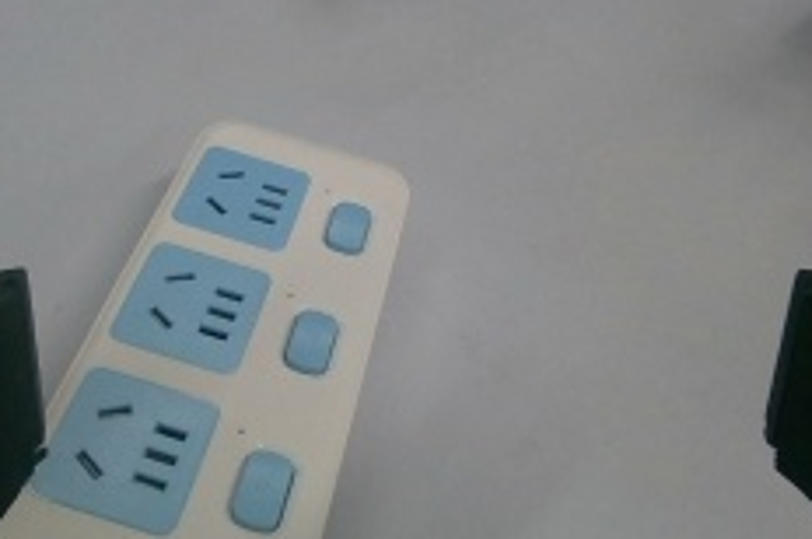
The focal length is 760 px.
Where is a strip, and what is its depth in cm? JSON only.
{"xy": [204, 386], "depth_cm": 19.2}
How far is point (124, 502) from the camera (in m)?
0.171
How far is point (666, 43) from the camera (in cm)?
37.5
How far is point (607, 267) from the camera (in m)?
0.277
